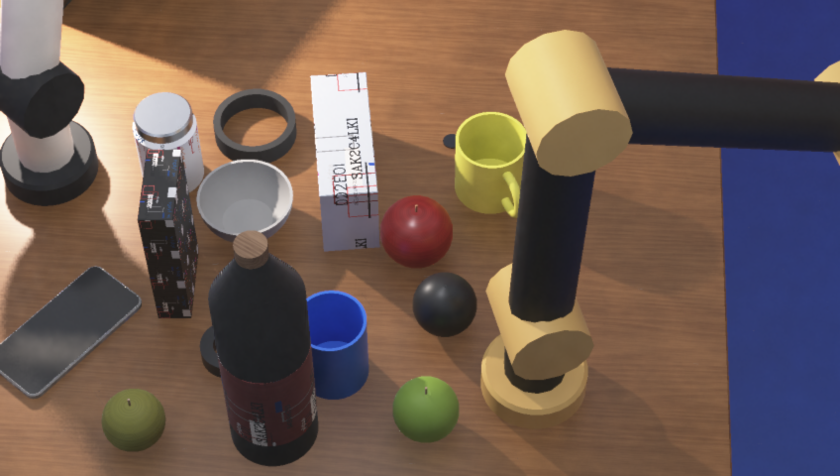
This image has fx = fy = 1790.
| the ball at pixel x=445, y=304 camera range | 1.81 m |
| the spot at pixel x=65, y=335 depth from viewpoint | 1.85 m |
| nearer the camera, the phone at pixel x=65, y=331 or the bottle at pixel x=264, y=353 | The bottle |
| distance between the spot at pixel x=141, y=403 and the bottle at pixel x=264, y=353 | 0.20 m |
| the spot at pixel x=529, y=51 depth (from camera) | 1.47 m |
